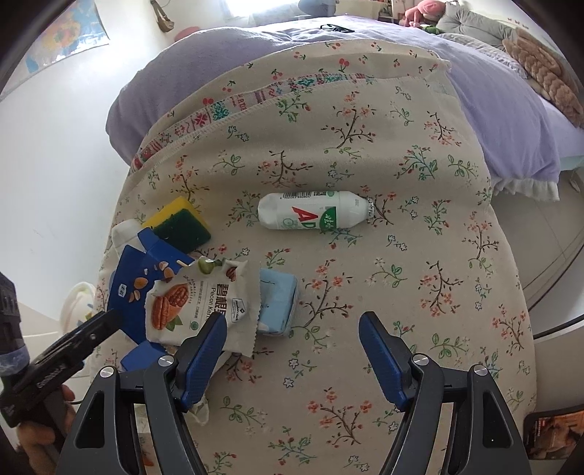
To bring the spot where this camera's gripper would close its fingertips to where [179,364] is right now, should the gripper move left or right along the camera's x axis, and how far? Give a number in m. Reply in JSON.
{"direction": "left", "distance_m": 0.045}

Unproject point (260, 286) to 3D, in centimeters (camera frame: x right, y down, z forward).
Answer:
(-2.7, 2.4, 18.4)

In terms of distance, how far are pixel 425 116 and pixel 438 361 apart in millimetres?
267

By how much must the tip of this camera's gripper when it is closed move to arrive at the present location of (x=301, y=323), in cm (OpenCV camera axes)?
(0.6, 2.4, 6.9)

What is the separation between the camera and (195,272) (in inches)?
6.58

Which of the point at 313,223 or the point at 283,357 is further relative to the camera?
the point at 313,223

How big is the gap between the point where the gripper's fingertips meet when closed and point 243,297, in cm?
5.6

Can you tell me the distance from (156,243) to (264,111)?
0.162 meters

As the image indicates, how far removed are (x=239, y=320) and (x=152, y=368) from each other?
0.336 feet

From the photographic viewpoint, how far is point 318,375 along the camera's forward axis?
0.574 ft

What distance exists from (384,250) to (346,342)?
3.91 inches

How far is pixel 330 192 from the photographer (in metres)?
0.217

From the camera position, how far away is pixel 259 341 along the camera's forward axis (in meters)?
0.197

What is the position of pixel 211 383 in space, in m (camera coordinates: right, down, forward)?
(-0.080, 0.122, 0.184)

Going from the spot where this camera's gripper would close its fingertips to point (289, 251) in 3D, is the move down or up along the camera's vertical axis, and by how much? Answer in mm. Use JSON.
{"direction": "up", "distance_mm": 42}

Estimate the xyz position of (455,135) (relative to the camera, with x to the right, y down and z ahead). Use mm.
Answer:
(195, -146, 189)

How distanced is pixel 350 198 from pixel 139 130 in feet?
0.928

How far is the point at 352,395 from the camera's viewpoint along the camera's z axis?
0.161 m

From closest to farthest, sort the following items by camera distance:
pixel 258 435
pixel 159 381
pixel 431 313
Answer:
pixel 159 381
pixel 258 435
pixel 431 313

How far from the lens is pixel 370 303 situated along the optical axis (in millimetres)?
195

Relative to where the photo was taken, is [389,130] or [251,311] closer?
[251,311]

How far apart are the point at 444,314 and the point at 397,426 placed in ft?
0.371

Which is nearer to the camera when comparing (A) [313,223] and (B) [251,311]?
(B) [251,311]

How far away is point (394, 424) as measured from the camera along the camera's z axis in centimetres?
14.1

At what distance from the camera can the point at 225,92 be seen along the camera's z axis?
0.173m

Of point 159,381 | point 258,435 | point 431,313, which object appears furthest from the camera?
point 431,313

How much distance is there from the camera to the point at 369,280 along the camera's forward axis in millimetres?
205
